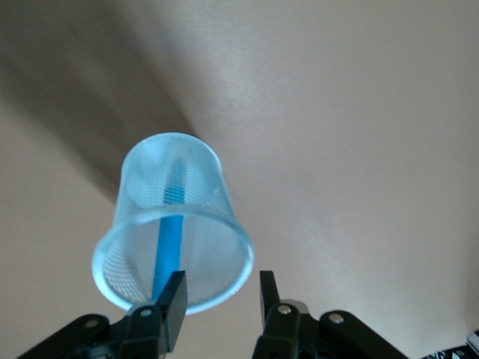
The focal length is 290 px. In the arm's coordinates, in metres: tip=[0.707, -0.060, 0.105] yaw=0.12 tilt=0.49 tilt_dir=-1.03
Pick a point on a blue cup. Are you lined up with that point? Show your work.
Blue cup: pixel (173, 225)
Spot straight below the gripper: (207, 218)
Offset right in the image ≈ -0.023 m
Offset up in the image ≈ 0.015 m (measured parallel to the ground, though from here the point appears below the landing spot)
Image right, in the arm's axes = (cos(yaw), sin(yaw)) = (cos(0.12), sin(0.12)) = (0.993, 0.120)
Image up, in the arm's axes = (-sin(yaw), cos(yaw)) = (-0.120, 0.993)
Move = offset right * image right + offset up * image up = -0.023 * (0.993, 0.120) + 0.015 * (-0.120, 0.993) = (-0.025, 0.012) m
Target = tip + move = (0.707, -0.060) + (-0.025, 0.012) = (0.682, -0.048) m
Distance to move = sqrt((-0.025)^2 + 0.012^2) = 0.028 m
Lined up (within 0.02 m)? 0.028 >= 0.02, so no
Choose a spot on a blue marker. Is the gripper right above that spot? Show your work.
Blue marker: pixel (166, 250)
Spot straight below the gripper: (207, 218)
Offset right in the image ≈ -0.030 m
Offset up in the image ≈ 0.006 m (measured parallel to the ground, though from here the point appears below the landing spot)
Image right, in the arm's axes = (cos(yaw), sin(yaw)) = (cos(0.12), sin(0.12)) = (0.993, 0.120)
Image up, in the arm's axes = (-sin(yaw), cos(yaw)) = (-0.120, 0.993)
Move = offset right * image right + offset up * image up = -0.030 * (0.993, 0.120) + 0.006 * (-0.120, 0.993) = (-0.031, 0.002) m
Target = tip + move = (0.707, -0.060) + (-0.031, 0.002) = (0.676, -0.058) m
Distance to move = sqrt((-0.031)^2 + 0.002^2) = 0.031 m
Lined up (within 0.02 m)? 0.031 >= 0.02, so no
